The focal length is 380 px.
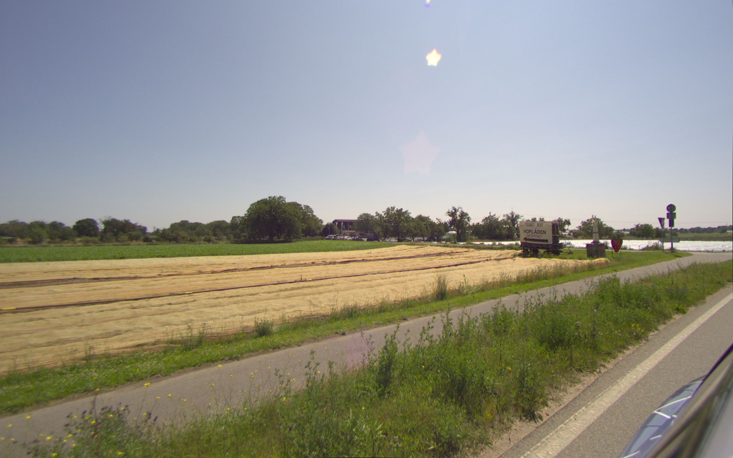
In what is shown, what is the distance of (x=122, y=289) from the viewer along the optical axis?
693 inches

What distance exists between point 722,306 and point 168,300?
16.0 meters

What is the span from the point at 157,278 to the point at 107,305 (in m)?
9.80

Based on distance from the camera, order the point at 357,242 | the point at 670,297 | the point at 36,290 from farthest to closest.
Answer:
the point at 357,242, the point at 36,290, the point at 670,297

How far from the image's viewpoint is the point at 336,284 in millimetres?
18620

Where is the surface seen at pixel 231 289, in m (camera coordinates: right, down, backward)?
(-5.96, 2.83, -17.30)

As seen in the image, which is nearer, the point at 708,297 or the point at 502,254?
the point at 708,297

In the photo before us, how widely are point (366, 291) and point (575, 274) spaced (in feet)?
31.8

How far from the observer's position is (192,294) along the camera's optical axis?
16.1 meters

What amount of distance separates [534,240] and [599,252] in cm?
590

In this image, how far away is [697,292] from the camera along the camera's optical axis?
817cm

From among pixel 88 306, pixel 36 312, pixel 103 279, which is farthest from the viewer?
pixel 103 279

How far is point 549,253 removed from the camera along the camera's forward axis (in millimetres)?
31639

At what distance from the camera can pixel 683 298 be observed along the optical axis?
775 cm

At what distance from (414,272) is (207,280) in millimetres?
11909

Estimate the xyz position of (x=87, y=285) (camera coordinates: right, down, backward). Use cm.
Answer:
(-1410, 300, -1953)

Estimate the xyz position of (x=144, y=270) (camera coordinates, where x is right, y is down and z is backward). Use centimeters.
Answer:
(-1680, 341, -2939)

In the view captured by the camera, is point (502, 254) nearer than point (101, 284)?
No

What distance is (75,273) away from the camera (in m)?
27.0

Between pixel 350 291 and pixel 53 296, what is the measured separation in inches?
488

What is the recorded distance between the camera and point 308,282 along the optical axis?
755 inches

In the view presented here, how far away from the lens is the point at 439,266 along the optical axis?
27.2m

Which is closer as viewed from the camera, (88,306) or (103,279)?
(88,306)
